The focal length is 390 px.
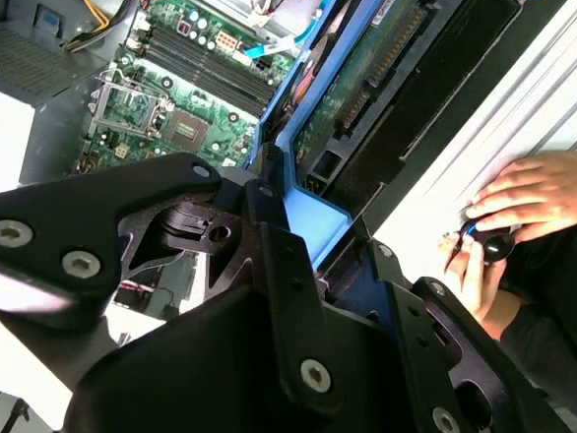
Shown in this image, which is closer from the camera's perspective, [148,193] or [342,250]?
[148,193]

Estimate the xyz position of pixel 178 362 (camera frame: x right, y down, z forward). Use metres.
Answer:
(-0.018, 0.024, 0.064)

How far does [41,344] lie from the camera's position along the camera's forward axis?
0.204 ft

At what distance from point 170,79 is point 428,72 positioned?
1.074 feet

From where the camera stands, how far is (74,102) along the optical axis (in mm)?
330

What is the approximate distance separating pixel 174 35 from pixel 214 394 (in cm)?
36.9

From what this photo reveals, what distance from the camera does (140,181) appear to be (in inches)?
3.64

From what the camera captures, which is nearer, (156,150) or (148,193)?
(148,193)

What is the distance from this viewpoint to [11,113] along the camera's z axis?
0.257 meters

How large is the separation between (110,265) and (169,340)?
0.017 meters

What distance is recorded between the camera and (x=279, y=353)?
6.7cm

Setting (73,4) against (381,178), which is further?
(73,4)

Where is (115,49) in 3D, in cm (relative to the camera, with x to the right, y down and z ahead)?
(-17.1, -16.5, 37.6)

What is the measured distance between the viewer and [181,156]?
109mm

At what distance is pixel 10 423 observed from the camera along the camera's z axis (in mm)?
1116

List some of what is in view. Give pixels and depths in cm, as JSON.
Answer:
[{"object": "disk", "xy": [363, 71], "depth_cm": 12.2}]

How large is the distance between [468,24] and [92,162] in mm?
418

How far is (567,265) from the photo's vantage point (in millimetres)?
566
